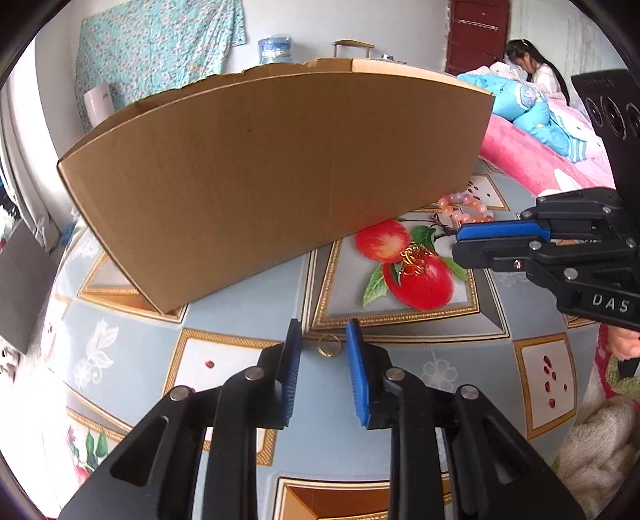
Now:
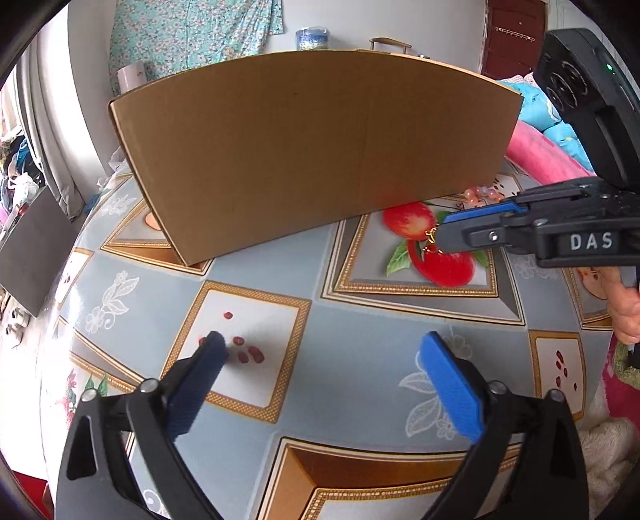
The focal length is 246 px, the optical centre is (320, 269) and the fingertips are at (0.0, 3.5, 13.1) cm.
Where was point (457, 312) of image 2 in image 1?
[438, 336]
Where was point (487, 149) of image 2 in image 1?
[459, 155]
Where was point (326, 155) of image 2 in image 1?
[291, 186]
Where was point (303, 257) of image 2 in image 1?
[276, 294]
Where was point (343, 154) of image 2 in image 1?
[308, 183]
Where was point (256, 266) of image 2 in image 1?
[231, 309]
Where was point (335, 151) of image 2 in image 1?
[300, 181]
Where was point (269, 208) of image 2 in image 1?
[237, 249]
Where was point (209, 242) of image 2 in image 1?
[180, 290]
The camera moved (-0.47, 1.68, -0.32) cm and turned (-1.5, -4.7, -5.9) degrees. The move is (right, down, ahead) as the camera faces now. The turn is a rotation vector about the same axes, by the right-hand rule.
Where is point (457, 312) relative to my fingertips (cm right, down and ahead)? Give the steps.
Same point in image 1: (438, 336)
Lens distortion: too large to triangulate
Depth ≈ 12.2 cm
Right of the camera ≈ 7.7 cm
Down from the camera ≈ 2.4 cm
Offset = (right, down, depth) - fingertips = (7.7, 2.4, 12.2) - (0.0, 3.5, 13.1) = (7.7, -1.1, -0.9) cm
Would closing now pinch that exact spot? no
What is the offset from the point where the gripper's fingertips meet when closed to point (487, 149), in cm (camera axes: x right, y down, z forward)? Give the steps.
Same point in image 1: (459, 155)
Lens distortion: too large to triangulate
Depth ≈ 15.7 cm
Right of the camera ≈ 14.4 cm
Down from the camera ≈ -10.4 cm
Offset = (right, down, depth) - fingertips = (14.4, -10.4, 15.7) - (0.0, 3.5, 13.1) = (14.4, -13.9, 2.6) cm
Would closing now pinch that exact spot? no
